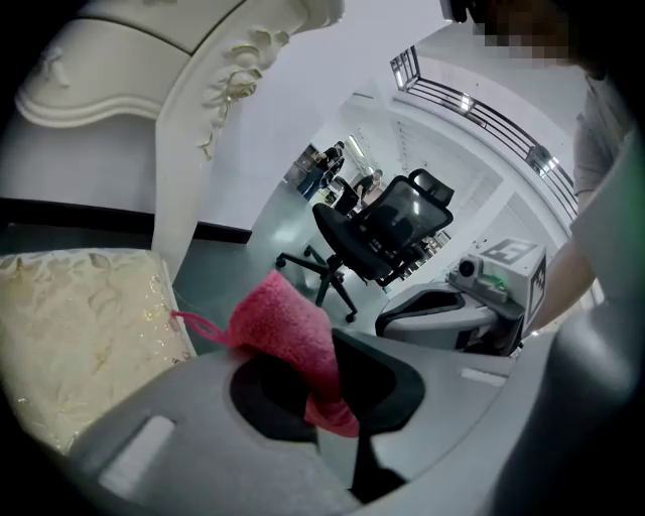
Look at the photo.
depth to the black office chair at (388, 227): 1.0 meters.
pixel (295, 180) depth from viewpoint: 3.7 meters.
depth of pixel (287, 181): 3.5 meters.
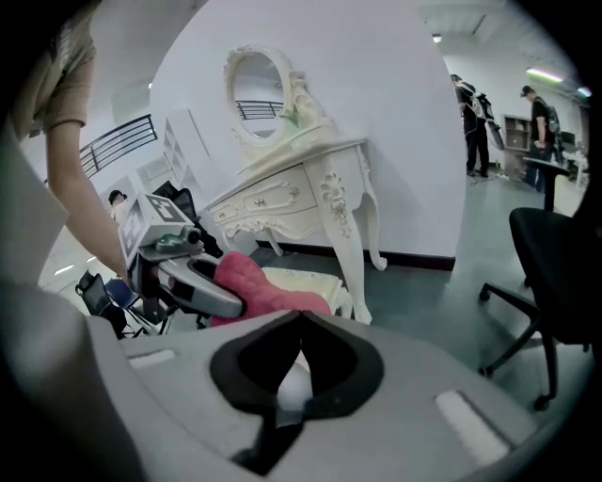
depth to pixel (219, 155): 1.2 meters.
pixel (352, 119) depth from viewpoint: 0.5 meters.
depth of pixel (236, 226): 0.8 meters.
